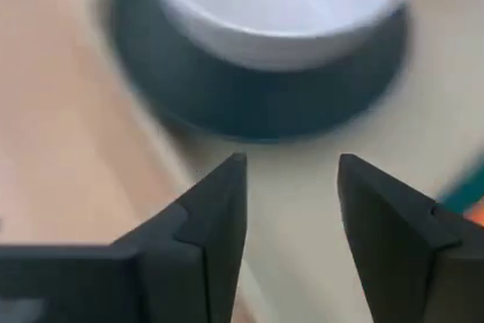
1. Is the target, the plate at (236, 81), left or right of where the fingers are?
Relative to the end effector, the plate at (236, 81) falls on the left.
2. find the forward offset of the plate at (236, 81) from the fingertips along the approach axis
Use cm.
The fingertips would come level with the plate at (236, 81) after a forward move of 12.1 cm.
